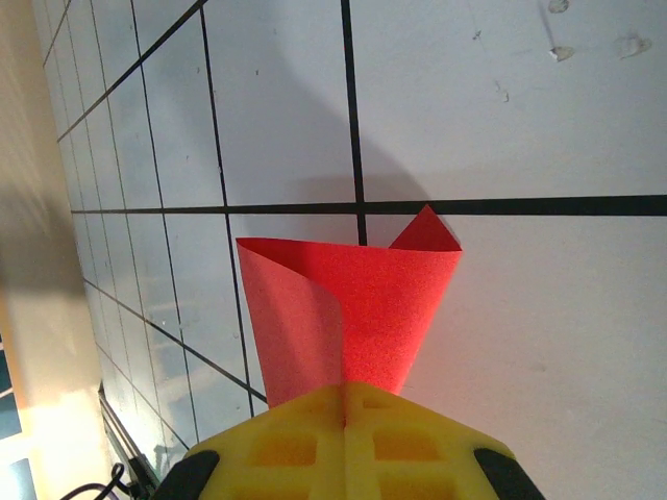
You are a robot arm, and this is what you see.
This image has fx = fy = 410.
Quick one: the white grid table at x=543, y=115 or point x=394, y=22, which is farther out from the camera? point x=394, y=22
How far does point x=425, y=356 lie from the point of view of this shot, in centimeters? roughly 12.7 centimeters
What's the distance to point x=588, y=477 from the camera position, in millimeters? roughly 95 millimeters
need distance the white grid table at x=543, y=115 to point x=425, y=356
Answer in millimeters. roughly 75 millimeters
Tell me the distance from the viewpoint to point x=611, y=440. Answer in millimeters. roughly 90 millimeters
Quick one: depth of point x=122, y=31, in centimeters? roughly 28.8 centimeters
